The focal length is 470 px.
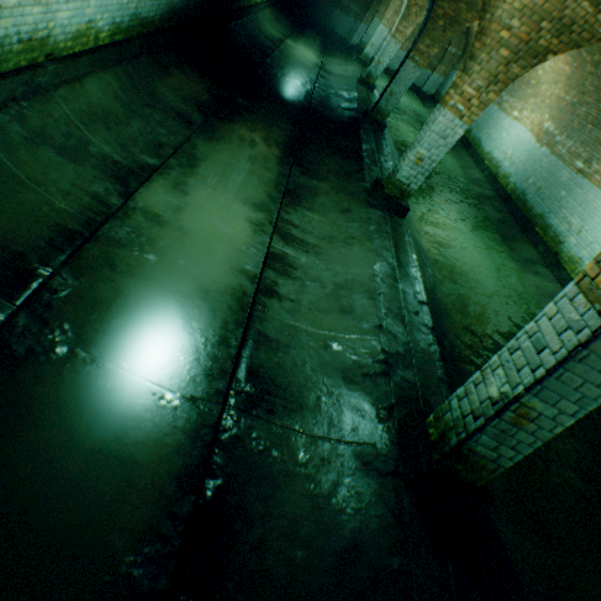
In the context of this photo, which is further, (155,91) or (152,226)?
(155,91)

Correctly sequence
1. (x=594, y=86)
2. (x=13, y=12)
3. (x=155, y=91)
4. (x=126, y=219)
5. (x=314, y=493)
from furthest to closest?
1. (x=594, y=86)
2. (x=155, y=91)
3. (x=126, y=219)
4. (x=13, y=12)
5. (x=314, y=493)

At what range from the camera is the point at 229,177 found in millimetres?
6630

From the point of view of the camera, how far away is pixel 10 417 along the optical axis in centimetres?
296

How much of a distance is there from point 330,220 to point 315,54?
580 inches

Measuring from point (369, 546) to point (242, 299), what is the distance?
8.21ft

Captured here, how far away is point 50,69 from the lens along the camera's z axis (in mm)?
4658

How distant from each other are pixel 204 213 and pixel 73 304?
7.43 ft

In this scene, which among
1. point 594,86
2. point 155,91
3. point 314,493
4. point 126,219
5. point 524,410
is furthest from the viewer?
point 594,86

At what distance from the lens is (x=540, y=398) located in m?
3.10

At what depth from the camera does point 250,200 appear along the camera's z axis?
21.2 feet

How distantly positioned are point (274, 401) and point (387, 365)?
3.99 feet

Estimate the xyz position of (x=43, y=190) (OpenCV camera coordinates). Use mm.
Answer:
(-2348, -1015, 4144)

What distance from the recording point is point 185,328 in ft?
13.8

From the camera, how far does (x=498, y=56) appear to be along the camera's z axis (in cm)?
607

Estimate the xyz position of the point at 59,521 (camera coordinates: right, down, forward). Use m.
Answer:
(-1.33, 1.19, 2.76)

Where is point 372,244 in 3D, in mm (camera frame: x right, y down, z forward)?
(993, -801, 6396)

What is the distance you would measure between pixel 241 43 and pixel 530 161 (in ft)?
29.6

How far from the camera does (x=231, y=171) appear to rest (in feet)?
22.3

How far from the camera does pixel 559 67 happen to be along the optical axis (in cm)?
1275

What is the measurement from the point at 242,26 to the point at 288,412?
508 inches

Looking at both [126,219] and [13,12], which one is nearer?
[13,12]

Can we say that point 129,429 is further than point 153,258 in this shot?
No
